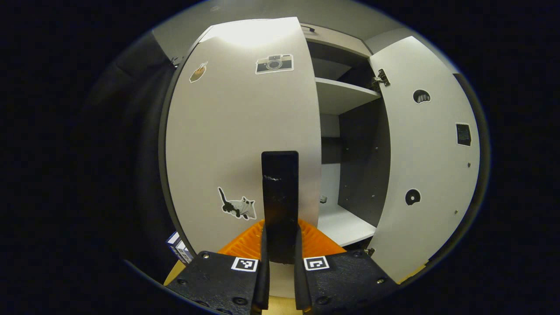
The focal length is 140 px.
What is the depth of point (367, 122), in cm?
35.0
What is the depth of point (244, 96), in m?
0.156
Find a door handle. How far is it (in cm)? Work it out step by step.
Position in the image: (280, 197)
Edge pixels: (263, 208), (298, 207)
Span in pixels = sqrt((298 - 263)^2 + (208 - 207)^2) = 35 px
True span: about 2.8 cm
Depth = focal length * true span / span in pixels = 140 * 2.8 / 35 = 11.2 cm
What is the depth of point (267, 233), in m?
0.112
